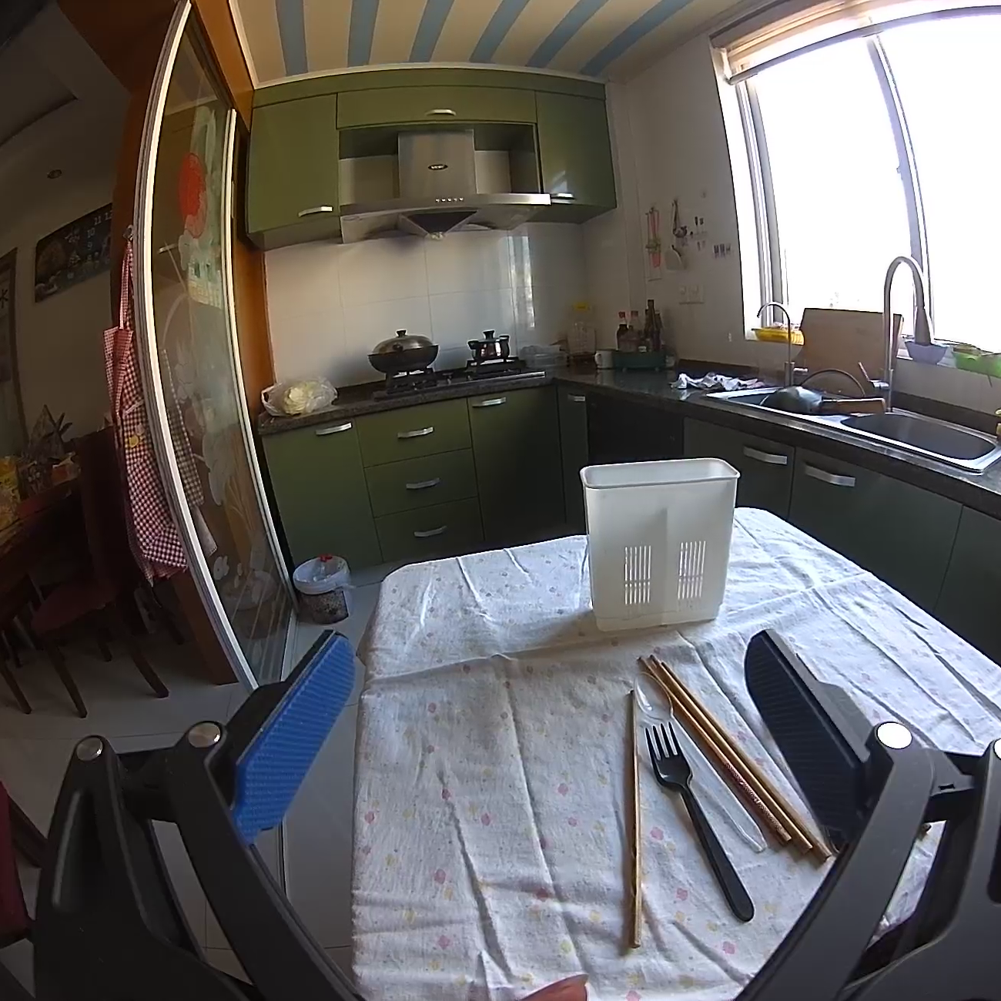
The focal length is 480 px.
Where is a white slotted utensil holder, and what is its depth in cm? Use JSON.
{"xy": [659, 543], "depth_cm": 42.6}
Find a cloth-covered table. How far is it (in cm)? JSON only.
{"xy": [477, 786], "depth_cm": 29.5}
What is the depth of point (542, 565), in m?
0.608
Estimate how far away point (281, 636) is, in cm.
144.9
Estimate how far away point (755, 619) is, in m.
0.449
